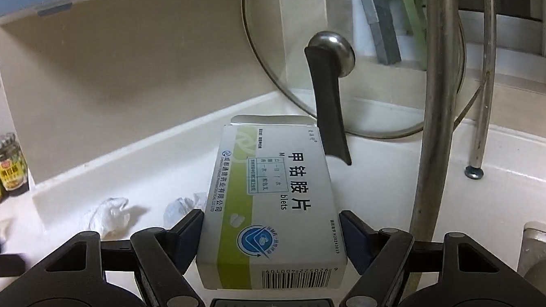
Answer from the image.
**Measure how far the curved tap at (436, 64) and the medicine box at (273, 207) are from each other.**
3.9in

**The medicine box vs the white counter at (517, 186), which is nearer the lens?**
the medicine box

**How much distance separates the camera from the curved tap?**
4.9in

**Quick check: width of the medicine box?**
2.3in

